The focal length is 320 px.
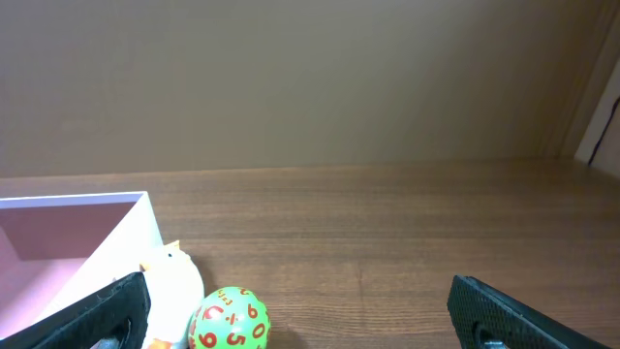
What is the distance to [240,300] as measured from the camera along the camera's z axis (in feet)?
0.818

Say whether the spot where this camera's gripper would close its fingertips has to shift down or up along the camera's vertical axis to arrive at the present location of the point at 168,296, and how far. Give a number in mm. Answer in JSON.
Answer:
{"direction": "down", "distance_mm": 69}

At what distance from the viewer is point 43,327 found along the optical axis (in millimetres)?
61

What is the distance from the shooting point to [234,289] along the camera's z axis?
26.2 centimetres

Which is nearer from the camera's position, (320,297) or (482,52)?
(320,297)

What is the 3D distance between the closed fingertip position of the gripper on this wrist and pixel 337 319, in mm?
241

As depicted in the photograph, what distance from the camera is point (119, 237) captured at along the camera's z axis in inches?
12.04

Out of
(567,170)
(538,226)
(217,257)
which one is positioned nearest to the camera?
(217,257)

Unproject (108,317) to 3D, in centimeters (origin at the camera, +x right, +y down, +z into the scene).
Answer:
(-4.8, 3.5, 7.5)

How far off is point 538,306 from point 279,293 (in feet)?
0.867

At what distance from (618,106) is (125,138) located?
3.045 ft

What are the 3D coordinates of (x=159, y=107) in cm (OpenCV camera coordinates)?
(-27.8, -12.5, 58.9)

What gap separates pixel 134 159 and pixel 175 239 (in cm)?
29.0

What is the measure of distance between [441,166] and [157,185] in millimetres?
550

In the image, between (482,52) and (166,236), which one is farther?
(482,52)

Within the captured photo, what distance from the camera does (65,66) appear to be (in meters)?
0.554

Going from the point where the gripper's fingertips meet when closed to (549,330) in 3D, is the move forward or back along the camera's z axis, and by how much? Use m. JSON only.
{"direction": "back", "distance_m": 0.033}

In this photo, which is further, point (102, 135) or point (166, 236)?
point (102, 135)

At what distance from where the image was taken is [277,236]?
0.435 meters

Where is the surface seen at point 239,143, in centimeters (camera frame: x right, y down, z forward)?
(-13.3, -5.8, 62.3)

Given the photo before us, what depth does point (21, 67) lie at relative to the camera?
21.81 inches

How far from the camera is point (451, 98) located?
588 millimetres

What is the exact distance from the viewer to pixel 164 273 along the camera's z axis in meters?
0.283

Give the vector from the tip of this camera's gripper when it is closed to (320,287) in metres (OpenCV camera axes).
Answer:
(0.015, 0.091, 0.252)

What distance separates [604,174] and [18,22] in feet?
3.466

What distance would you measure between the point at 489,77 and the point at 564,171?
0.750 feet

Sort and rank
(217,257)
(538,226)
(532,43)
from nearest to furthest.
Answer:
(217,257) → (538,226) → (532,43)
